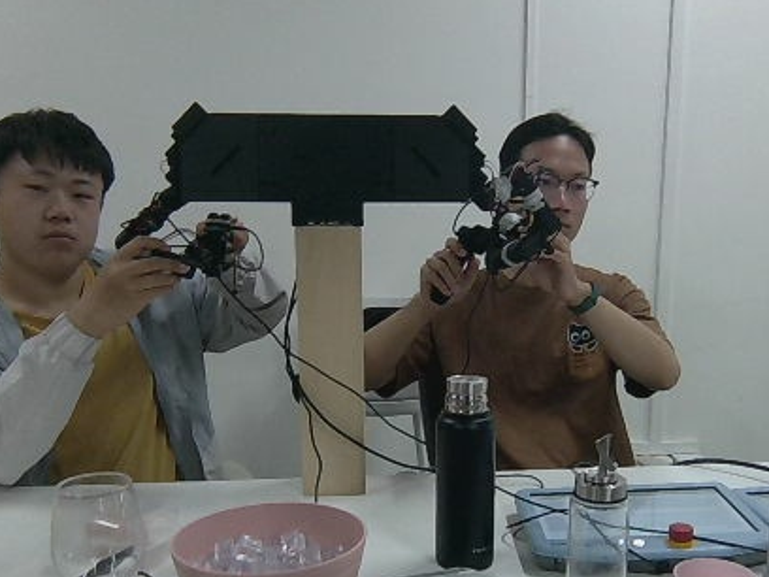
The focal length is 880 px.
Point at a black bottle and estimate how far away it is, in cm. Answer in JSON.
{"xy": [464, 425], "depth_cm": 100.0}
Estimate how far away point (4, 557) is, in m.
1.077
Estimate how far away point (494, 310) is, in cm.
170.6
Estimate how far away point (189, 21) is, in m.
2.350
